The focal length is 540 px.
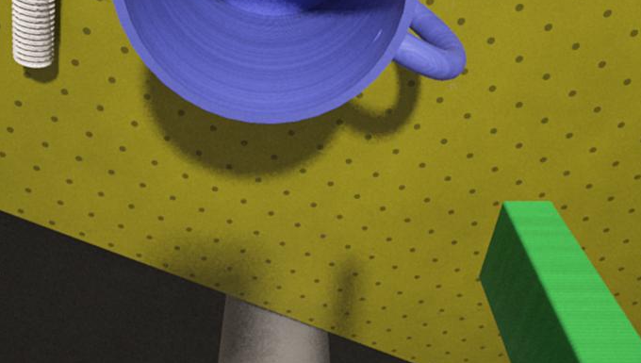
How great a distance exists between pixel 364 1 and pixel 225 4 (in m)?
0.064

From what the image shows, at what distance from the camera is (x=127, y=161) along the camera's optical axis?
27.8 cm

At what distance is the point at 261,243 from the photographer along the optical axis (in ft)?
1.047

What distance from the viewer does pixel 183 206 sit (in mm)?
299

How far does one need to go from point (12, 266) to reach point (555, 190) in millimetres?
1630

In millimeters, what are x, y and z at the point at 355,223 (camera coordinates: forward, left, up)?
(312, -20, -25)

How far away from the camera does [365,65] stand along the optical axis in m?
0.163

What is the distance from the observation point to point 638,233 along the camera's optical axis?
326 millimetres

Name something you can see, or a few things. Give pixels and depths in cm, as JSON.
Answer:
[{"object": "mug", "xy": [278, 30], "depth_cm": 21.7}, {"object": "bolt", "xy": [33, 10], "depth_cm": 21.0}]

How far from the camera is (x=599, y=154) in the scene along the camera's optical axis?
0.289 metres

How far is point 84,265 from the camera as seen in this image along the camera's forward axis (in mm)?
1547

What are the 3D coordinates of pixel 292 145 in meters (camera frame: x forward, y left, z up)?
(0.277, 0.014, 0.018)

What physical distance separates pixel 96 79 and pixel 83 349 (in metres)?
1.810

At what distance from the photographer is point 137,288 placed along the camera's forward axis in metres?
1.616

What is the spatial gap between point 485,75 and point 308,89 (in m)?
0.118
